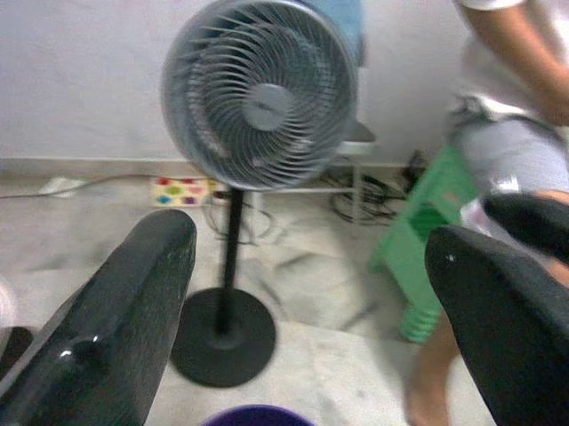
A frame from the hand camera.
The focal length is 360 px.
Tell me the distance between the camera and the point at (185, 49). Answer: ~43.0 centimetres
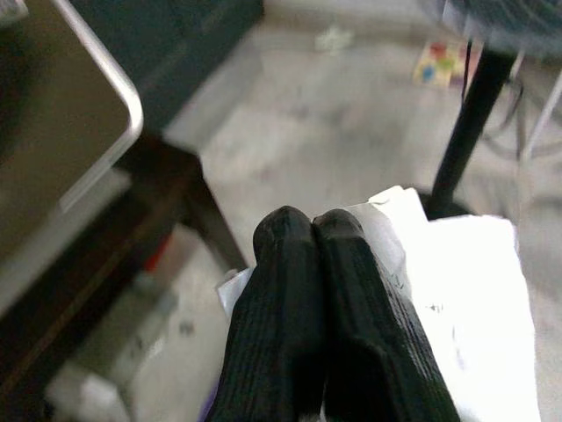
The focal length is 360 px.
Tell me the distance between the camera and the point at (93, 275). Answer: ~36.4 centimetres
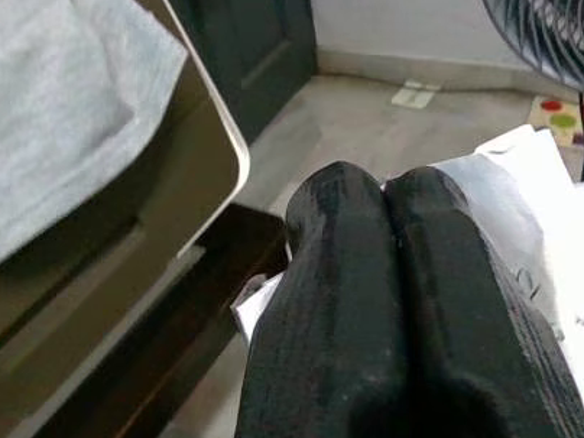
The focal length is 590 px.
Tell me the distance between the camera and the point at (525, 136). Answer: ~10.9 centimetres
